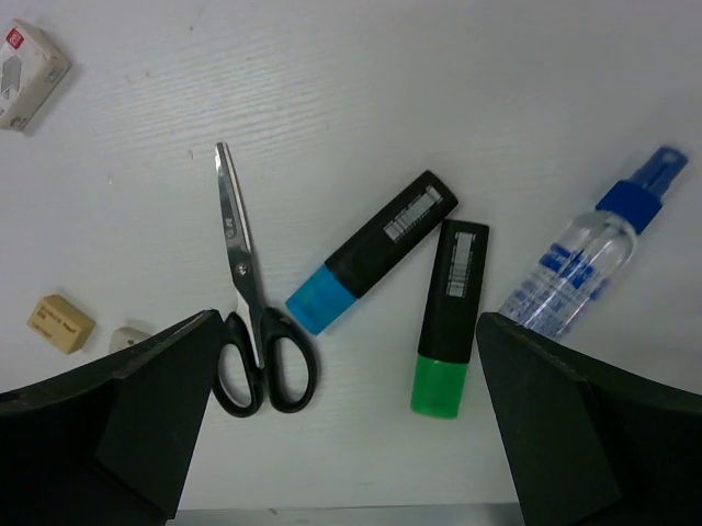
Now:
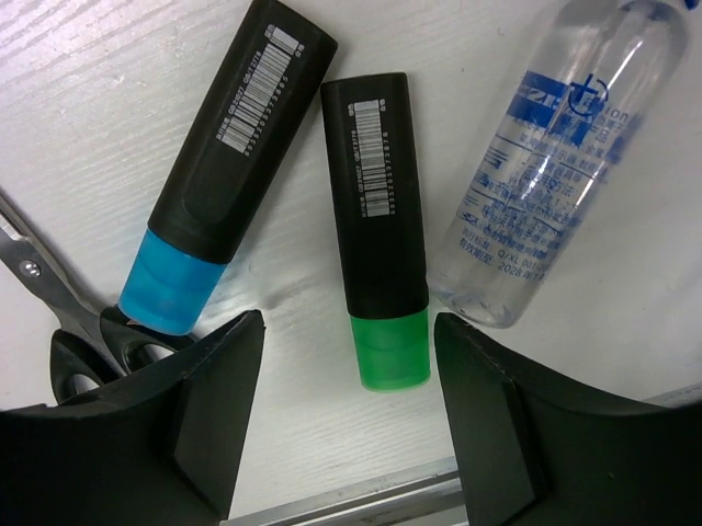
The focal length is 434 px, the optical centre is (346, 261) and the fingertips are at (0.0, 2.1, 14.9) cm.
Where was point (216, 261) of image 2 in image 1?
[354, 295]
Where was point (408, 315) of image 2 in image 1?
[456, 363]
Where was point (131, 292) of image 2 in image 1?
[296, 298]
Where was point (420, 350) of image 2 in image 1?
[455, 392]
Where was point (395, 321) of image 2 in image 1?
[446, 365]
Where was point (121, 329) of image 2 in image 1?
[273, 323]
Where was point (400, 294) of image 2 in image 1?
[455, 347]
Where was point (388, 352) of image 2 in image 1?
[435, 387]
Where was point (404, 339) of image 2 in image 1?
[447, 380]
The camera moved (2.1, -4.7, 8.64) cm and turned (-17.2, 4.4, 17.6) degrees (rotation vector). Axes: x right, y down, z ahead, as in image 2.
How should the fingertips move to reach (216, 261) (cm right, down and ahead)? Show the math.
In image 1: (354, 295)
Lens distortion: small
Corrected for the turn = (354, 295) rotated by (17.2, -4.4, -17.6) degrees = (311, 166)
Parallax in x = 311 − 216 = 95 px
Pixels from centre = 311 − 346 = -35 px
Depth = (focal length × move right − pixels from centre × move ahead) ÷ parallax = (434 × 2.1 − (-35) × 8.64) ÷ 95 = (911.4 − (-302.4)) ÷ 95 = 1213.8 ÷ 95 = 12.8 cm
Right of the camera = (x − centre x) × depth ÷ focal length = (216 − 346) × 12.8 ÷ 434 = -3.8 cm
Down from the camera = (y − centre y) × depth ÷ focal length = (261 − 261) × 12.8 ÷ 434 = 0.0 cm
Offset = (right, down, depth) − fingertips = (-3.8, 0.0, 12.8) − (0.0, 2.1, 14.9) = (-3.8, -2.1, -2.1) cm
Would the fingertips close on that exact spot? no
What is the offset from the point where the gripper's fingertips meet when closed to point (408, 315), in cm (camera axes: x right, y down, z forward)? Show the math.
In image 1: (456, 363)
Lens distortion: small
Corrected for the turn = (456, 363) rotated by (17.2, -4.4, -17.6) degrees = (425, 200)
Parallax in y = 200 − 315 = -115 px
Pixels from centre = 200 − 261 = -61 px
Depth = (focal length × move down − pixels from centre × move ahead) ÷ parallax = (434 × (-4.7) − (-61) × 8.64) ÷ (-115) = (-2039.8 − (-527.04)) ÷ (-115) = -1512.76 ÷ (-115) = 13.2 cm
Right of the camera = (x − centre x) × depth ÷ focal length = (408 − 346) × 13.2 ÷ 434 = 1.9 cm
Down from the camera = (y − centre y) × depth ÷ focal length = (315 − 261) × 13.2 ÷ 434 = 1.6 cm
Offset = (right, down, depth) − fingertips = (1.9, 1.6, 13.2) − (0.0, 2.1, 14.9) = (1.9, -0.5, -1.7) cm
Would the fingertips close on that exact spot? maybe
